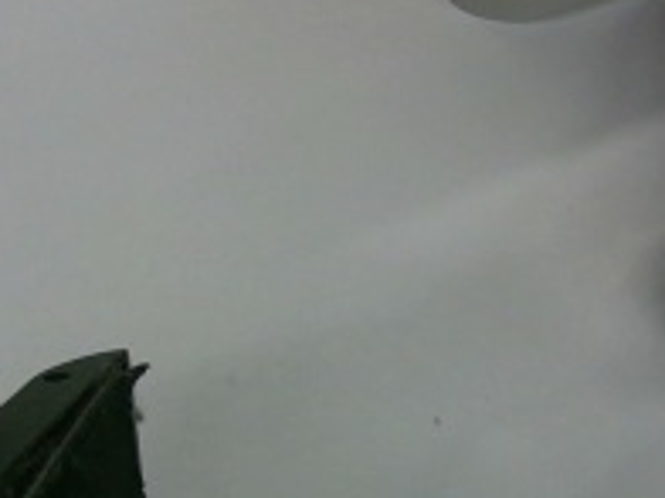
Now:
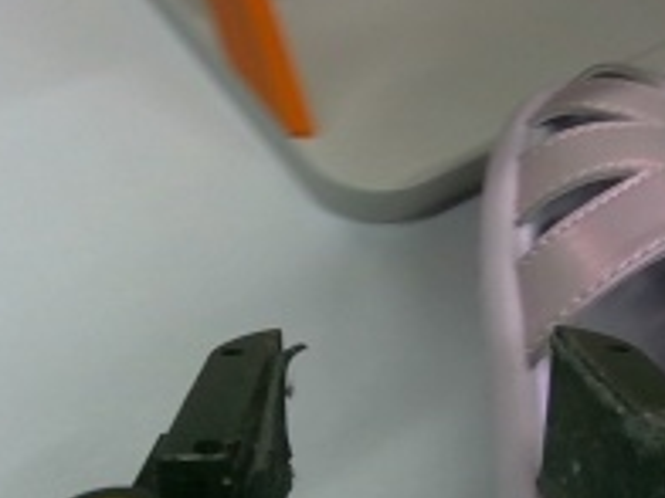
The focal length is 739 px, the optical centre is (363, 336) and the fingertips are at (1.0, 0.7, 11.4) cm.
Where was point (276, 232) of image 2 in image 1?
[417, 53]
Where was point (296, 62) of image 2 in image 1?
out of view
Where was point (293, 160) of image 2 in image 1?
out of view
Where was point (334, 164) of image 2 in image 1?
out of view
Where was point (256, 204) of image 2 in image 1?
[394, 30]
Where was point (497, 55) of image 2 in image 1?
out of view
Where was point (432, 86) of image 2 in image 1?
out of view
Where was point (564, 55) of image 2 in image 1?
out of view
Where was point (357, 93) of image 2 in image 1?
out of view
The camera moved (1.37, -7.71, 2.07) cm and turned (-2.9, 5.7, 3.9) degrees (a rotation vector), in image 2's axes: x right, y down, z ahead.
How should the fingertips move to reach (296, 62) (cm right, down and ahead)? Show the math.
In image 1: out of view, so can't triangulate
Depth ~ 22.4 cm
Right of the camera = (x - centre x) * depth / focal length = (296 - 363) * 22.4 / 739 = -2.0 cm
Down from the camera = (y - centre y) * depth / focal length = (62 - 336) * 22.4 / 739 = -8.3 cm
From the fingertips = (right, down, depth) - fingertips = (-2.0, -8.3, 22.4) - (1.0, 0.7, 11.4) = (-3.0, -9.0, 11.0) cm
Would the fingertips close on that exact spot? no
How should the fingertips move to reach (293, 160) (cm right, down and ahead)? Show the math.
In image 1: out of view, so can't triangulate
Depth ~ 20.4 cm
Right of the camera = (x - centre x) * depth / focal length = (293 - 363) * 20.4 / 739 = -1.9 cm
Down from the camera = (y - centre y) * depth / focal length = (160 - 336) * 20.4 / 739 = -4.9 cm
From the fingertips = (right, down, depth) - fingertips = (-1.9, -4.9, 20.4) - (1.0, 0.7, 11.4) = (-2.9, -5.6, 9.0) cm
Would the fingertips close on that exact spot? no
